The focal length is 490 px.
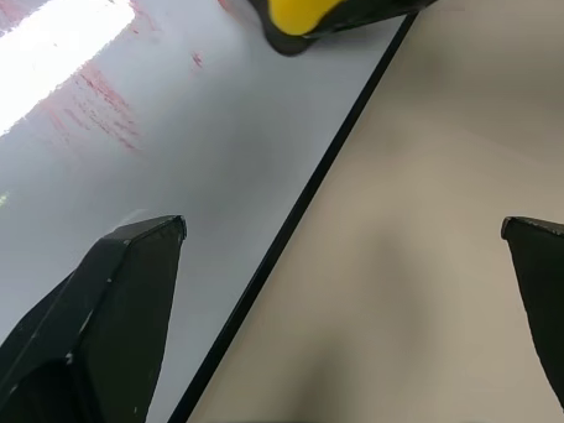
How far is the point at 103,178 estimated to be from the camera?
0.163 m

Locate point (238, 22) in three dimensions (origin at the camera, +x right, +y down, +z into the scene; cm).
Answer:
(-1.8, -7.6, 19.4)

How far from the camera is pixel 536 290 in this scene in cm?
9.2

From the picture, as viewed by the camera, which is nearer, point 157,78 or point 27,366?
point 27,366

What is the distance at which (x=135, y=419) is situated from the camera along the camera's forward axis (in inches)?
3.00

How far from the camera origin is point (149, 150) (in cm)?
17.2

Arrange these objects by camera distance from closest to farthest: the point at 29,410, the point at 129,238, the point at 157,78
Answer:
the point at 29,410, the point at 129,238, the point at 157,78

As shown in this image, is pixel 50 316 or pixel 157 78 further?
pixel 157 78

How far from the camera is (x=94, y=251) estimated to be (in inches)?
3.04

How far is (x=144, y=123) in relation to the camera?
171mm

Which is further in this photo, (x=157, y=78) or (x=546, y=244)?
(x=157, y=78)

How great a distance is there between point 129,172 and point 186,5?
0.068m

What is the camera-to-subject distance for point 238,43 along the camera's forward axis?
0.634 feet

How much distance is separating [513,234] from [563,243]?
0.84 inches

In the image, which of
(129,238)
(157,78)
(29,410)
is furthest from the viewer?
(157,78)

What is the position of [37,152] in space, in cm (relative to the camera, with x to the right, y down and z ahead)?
(-7.5, -1.8, 15.3)

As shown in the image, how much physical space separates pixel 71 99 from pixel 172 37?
0.145 ft

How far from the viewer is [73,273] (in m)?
0.073

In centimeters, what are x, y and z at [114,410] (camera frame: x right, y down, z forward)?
(-2.3, 2.7, 6.9)

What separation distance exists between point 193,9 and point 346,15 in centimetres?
5.9

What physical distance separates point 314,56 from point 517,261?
0.140m

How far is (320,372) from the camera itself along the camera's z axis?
0.555 ft
